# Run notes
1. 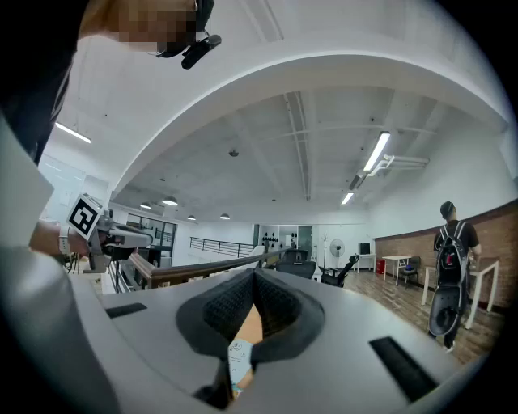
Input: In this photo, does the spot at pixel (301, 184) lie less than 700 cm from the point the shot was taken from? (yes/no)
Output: Yes.
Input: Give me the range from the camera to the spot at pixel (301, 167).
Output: 328 cm.
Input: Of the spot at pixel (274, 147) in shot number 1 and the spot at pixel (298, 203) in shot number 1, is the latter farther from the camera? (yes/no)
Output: Yes.
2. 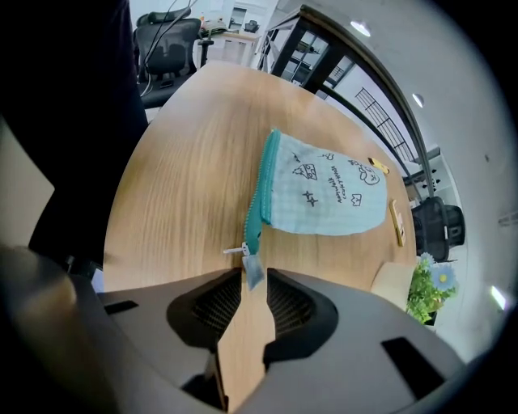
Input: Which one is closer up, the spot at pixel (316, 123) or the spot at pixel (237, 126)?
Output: The spot at pixel (237, 126).
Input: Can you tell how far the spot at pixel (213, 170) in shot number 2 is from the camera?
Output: 14 cm.
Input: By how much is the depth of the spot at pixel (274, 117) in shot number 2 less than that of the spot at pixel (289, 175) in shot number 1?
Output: 377 cm.
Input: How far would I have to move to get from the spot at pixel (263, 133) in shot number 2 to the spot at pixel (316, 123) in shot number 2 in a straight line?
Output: 16 cm.
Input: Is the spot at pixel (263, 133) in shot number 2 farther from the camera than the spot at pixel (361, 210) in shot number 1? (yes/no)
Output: No.
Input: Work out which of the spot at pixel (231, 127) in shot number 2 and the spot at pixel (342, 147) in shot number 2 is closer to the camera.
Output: The spot at pixel (231, 127) in shot number 2.
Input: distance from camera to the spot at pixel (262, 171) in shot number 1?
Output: 383 cm.
